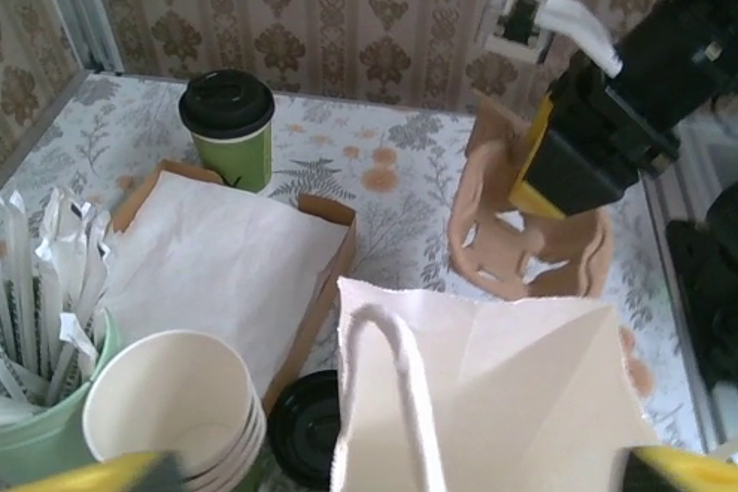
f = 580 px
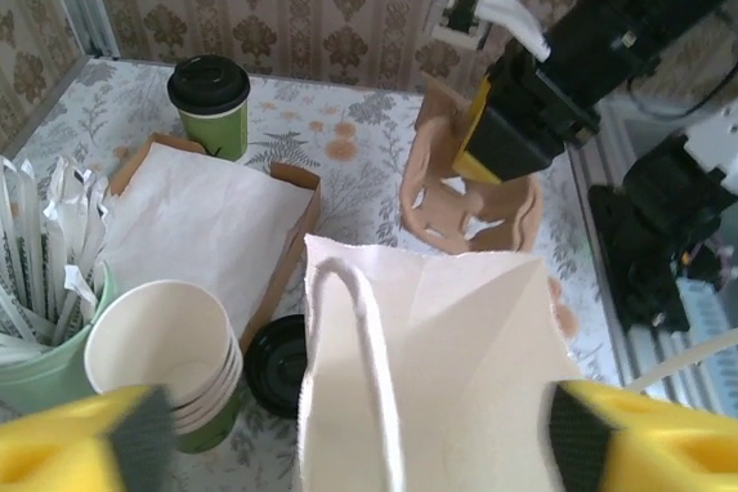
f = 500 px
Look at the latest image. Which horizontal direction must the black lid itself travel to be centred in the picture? Right
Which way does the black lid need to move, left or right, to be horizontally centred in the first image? Right
